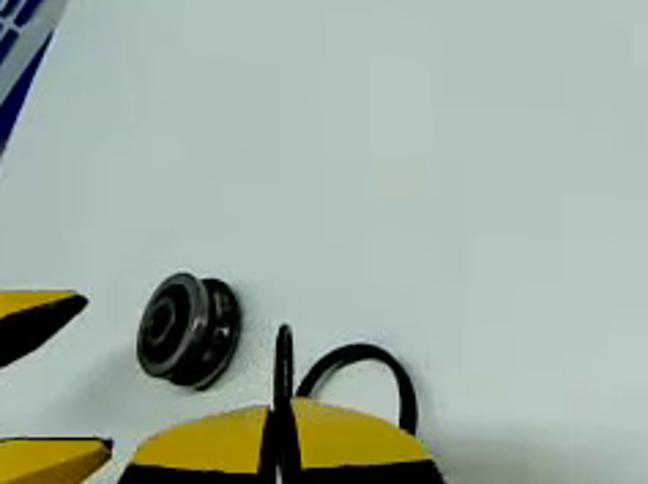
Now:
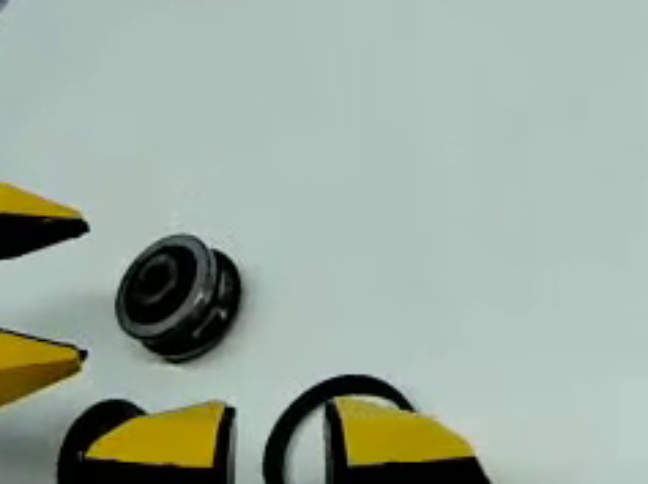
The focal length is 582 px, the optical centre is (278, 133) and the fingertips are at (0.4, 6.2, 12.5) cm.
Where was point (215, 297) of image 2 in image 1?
[213, 319]
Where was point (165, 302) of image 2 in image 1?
[170, 337]
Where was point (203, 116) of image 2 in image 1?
[181, 167]
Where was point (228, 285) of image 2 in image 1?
[224, 305]
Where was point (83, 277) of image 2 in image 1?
[106, 345]
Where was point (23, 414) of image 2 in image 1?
out of view
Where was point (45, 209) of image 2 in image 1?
[46, 297]
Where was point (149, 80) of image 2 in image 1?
[132, 153]
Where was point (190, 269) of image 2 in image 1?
[184, 302]
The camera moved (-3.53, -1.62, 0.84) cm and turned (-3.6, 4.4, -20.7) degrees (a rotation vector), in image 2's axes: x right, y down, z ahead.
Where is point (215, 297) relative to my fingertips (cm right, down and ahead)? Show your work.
In image 1: (213, 319)
Lens distortion: small
Without the rotation = (213, 319) rotated by (3.6, -4.4, 20.7) degrees = (114, 240)
Disparity in x = 114 - 215 = -101 px
Pixels from centre = 114 - 278 = -164 px
Depth = (focal length × move right - pixels from centre × move ahead) / disparity = (582 × (-3.53) - (-164) × 0.84) / (-101) = (-2054.46 - (-137.76)) / (-101) = -1916.7 / (-101) = 19.0 cm
Right of the camera ≈ -2.1 cm
Down from the camera ≈ 5.5 cm
Offset = (right, down, depth) - fingertips = (-2.1, 5.5, 19.0) - (0.4, 6.2, 12.5) = (-2.5, -0.7, 6.5) cm
Between the fingers? no
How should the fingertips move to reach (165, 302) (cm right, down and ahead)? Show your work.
In image 1: (170, 337)
Lens distortion: small
Without the rotation = (170, 337) rotated by (3.6, -4.4, 20.7) degrees = (67, 242)
Disparity in x = 67 - 165 = -98 px
Pixels from centre = 67 - 278 = -211 px
Depth = (focal length × move right - pixels from centre × move ahead) / disparity = (582 × (-3.53) - (-211) × 0.84) / (-98) = (-2054.46 - (-177.24)) / (-98) = -1877.22 / (-98) = 19.2 cm
Right of the camera ≈ -3.9 cm
Down from the camera ≈ 5.8 cm
Offset = (right, down, depth) - fingertips = (-3.9, 5.8, 19.2) - (0.4, 6.2, 12.5) = (-4.3, -0.4, 6.7) cm
Between the fingers? no
